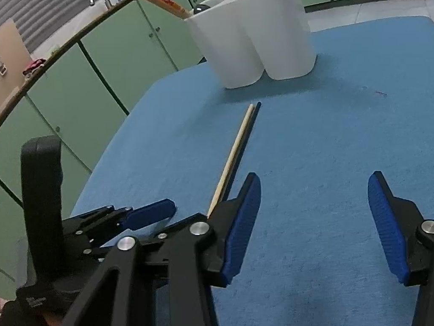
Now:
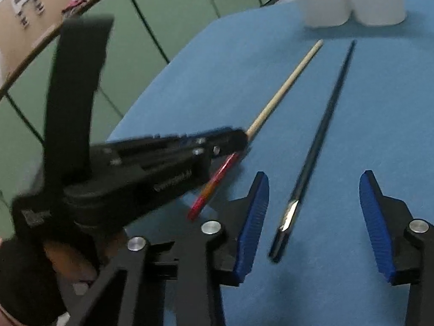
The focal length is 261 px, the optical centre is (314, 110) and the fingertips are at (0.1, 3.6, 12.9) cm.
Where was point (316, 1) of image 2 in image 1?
[228, 65]
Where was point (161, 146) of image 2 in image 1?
[115, 222]
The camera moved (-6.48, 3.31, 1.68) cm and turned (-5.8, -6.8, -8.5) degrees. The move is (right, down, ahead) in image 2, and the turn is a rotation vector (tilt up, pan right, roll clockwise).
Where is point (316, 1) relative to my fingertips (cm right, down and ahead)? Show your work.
Match in image 1: (228, 65)
Lens distortion: too large to triangulate
Depth by eye ~ 31.3 cm
Right of the camera ~ 0.3 cm
Down from the camera ~ -13.8 cm
From the fingertips = (right, down, depth) - fingertips = (0.3, -13.8, 31.3) - (0.1, 3.6, 12.9) = (0.2, -17.4, 18.4) cm
Would closing now pinch that exact spot? no
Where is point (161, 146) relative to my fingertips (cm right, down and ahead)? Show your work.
Match in image 1: (115, 222)
Lens distortion: too large to triangulate
Depth by eye ~ 17.8 cm
Right of the camera ~ -12.0 cm
Down from the camera ~ 2.8 cm
From the fingertips = (right, down, depth) - fingertips = (-12.0, 2.8, 17.8) - (0.1, 3.6, 12.9) = (-12.1, -0.8, 4.9) cm
Would closing now pinch that exact spot? no
